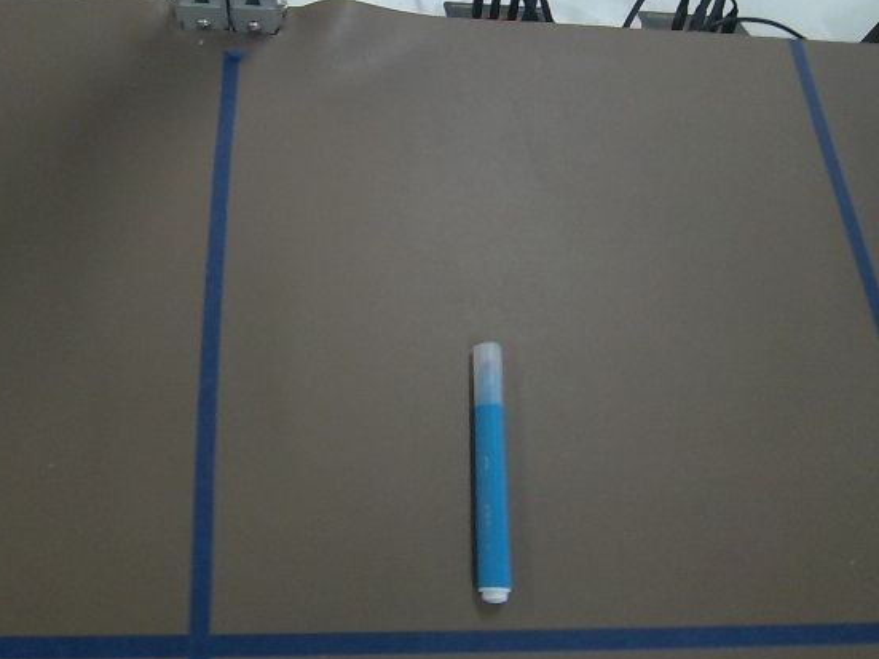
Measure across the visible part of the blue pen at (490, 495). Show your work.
Physical span ≈ 13.5 cm
Edge pixels: (483, 344), (495, 602)
Span in the image = √((495 − 483)² + (602 − 344)²) = 258 px
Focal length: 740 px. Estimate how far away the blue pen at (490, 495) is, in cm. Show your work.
Distance = focal length × physical span ÷ span in the image = 740 × 13.5 ÷ 258 = 38.7 cm
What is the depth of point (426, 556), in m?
0.383
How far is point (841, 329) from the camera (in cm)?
43.8
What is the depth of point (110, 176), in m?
0.456
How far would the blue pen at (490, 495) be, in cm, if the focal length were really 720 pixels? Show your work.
Distance = focal length × physical span ÷ span in the image = 720 × 13.5 ÷ 258 = 37.7 cm
